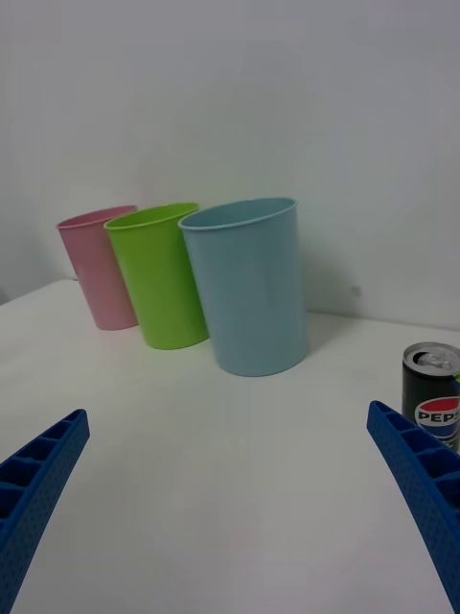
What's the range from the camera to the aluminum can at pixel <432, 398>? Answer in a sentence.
In this image, the depth of the aluminum can at pixel <432, 398> is roughly 330 mm.

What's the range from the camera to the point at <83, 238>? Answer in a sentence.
In this image, the depth of the point at <83, 238> is roughly 694 mm.

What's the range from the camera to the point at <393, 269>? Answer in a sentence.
In this image, the depth of the point at <393, 269> is roughly 565 mm.

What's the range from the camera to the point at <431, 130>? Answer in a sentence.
In this image, the depth of the point at <431, 130> is roughly 462 mm.

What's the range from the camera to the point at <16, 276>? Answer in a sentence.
In this image, the depth of the point at <16, 276> is roughly 1425 mm.

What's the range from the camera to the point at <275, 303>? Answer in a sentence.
In this image, the depth of the point at <275, 303> is roughly 496 mm.

